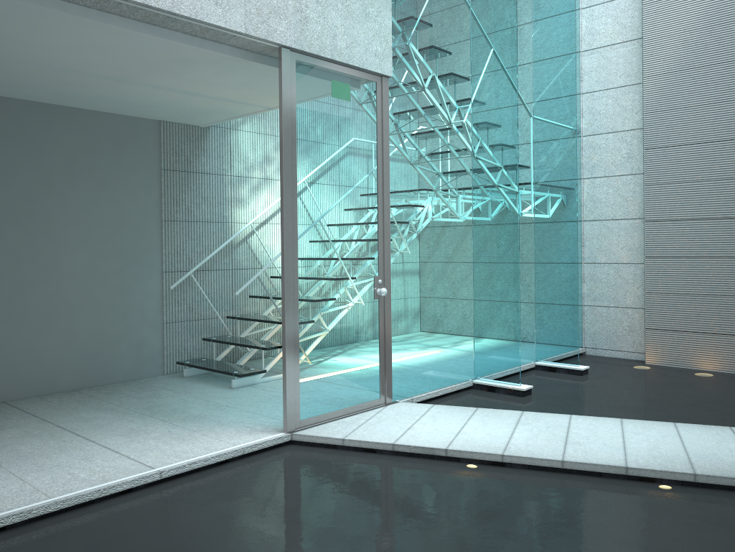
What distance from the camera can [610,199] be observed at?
19.4 feet

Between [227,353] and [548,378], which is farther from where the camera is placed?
[227,353]

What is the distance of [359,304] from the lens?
12.5 feet

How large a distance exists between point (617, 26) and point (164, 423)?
511 centimetres

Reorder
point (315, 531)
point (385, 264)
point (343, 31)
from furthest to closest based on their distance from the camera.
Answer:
point (385, 264) → point (343, 31) → point (315, 531)

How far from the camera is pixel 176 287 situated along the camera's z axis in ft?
16.7

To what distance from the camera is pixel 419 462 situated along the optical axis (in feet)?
10.1

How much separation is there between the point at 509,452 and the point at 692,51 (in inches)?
156

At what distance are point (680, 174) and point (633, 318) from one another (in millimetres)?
1347

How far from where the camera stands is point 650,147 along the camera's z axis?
5.47m

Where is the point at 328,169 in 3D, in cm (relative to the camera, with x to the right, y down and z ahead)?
(-22, -48, 361)

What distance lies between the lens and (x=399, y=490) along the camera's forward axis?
8.91 feet

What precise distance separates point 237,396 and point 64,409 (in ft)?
3.47

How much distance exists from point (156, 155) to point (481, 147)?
2.51 meters

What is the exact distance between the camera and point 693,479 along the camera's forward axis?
2709 millimetres

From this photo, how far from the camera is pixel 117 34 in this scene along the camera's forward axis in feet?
9.87

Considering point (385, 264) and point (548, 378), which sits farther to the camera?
point (548, 378)

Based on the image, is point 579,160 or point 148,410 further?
point 579,160

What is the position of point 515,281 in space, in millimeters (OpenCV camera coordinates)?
(1035, 193, 4464)

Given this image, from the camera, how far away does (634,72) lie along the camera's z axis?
5.74m

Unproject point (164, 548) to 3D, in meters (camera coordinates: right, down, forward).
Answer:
(-0.71, 1.02, 2.22)

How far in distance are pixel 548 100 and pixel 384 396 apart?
2.89 m

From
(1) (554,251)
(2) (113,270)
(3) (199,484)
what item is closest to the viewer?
(3) (199,484)
